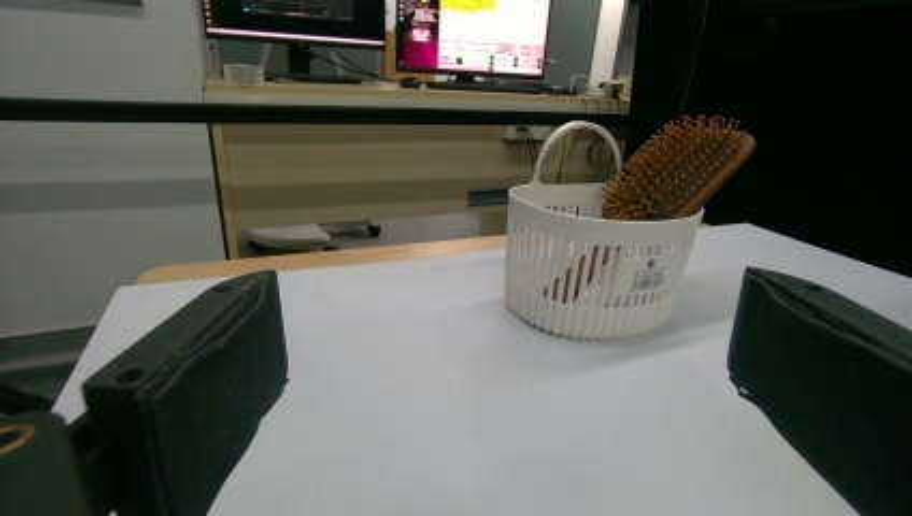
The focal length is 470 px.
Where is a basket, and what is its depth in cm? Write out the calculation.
Pixel: (594, 267)
Opposite edges: (509, 207), (685, 264)
Size in pixels = √((685 - 509)² + (264 - 207)²) = 185 px
True size ≈ 14.3 cm
Depth = focal length × true size / size in pixels = 470 × 14.3 / 185 = 36.3 cm
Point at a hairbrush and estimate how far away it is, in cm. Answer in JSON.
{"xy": [689, 158], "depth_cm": 38.6}
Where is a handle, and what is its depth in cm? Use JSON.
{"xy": [551, 138], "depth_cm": 40.0}
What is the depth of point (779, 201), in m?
1.074
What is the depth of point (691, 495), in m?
0.233
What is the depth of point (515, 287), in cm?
38.9
